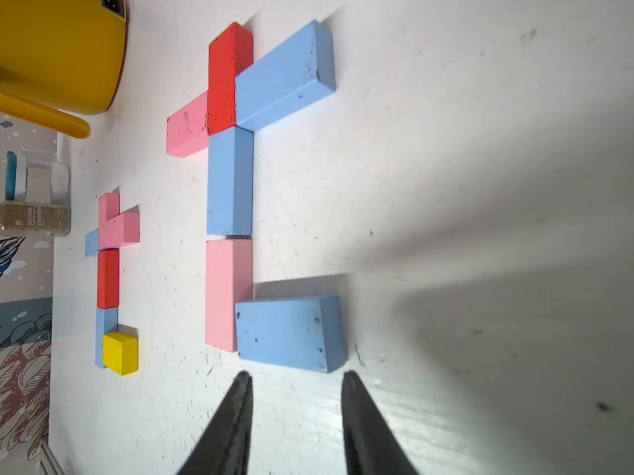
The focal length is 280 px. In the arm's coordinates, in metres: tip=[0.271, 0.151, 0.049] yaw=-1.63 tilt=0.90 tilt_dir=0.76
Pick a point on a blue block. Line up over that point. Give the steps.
Blue block: pixel (287, 332)
Spot straight below the gripper: (357, 357)
Gap right in the image ≈ -0.028 m
Gap up in the image ≈ 0.008 m
Image right, in the arm's axes = (cos(yaw), sin(yaw)) = (cos(-1.63), sin(-1.63)) = (-0.059, -0.998)
Image up, in the arm's axes = (-sin(yaw), cos(yaw)) = (0.998, -0.059)
Move = gap right × image right + gap up × image up = -0.028 × (-0.059, -0.998) + 0.008 × (0.998, -0.059) = (0.010, 0.027) m
New position = tip + move = (0.271, 0.151) + (0.010, 0.027) = (0.281, 0.178) m
Distance to move = √(0.010² + 0.027²) = 0.029 m
Lined up before the move (within 0.02 m)? 0.029 ≥ 0.02, so no
